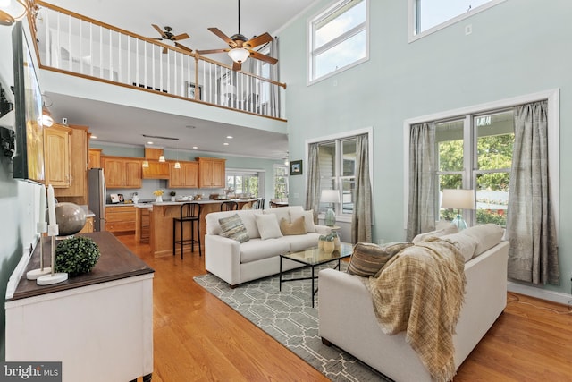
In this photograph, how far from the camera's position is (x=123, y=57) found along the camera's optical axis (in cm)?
741

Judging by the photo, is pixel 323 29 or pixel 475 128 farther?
pixel 323 29

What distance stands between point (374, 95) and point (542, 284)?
141 inches

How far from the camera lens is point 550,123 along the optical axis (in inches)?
120

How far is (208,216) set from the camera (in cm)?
399

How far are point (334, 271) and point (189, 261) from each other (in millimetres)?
3400

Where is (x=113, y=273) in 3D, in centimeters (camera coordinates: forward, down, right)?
(148, 46, -97)

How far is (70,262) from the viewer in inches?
56.1

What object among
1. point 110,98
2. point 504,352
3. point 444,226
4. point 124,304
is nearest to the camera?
point 124,304

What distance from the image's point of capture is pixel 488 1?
11.6 ft

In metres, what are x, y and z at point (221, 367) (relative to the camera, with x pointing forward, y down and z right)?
(1.96, 1.30, -0.48)

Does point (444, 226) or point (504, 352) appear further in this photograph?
point (444, 226)

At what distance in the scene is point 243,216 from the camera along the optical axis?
4.20 meters

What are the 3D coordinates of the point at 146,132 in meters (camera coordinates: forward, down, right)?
(6.50, -1.43, -3.44)

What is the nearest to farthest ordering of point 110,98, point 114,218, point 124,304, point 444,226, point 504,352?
point 124,304
point 504,352
point 444,226
point 110,98
point 114,218

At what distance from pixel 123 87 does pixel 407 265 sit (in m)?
4.86

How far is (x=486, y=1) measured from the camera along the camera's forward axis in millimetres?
3555

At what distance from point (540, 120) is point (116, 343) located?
460 cm

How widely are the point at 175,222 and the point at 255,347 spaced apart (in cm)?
373

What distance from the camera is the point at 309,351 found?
2113 millimetres

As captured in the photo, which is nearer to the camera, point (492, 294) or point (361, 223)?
point (492, 294)

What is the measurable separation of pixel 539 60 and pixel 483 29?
2.68ft

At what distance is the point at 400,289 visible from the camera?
1.61m
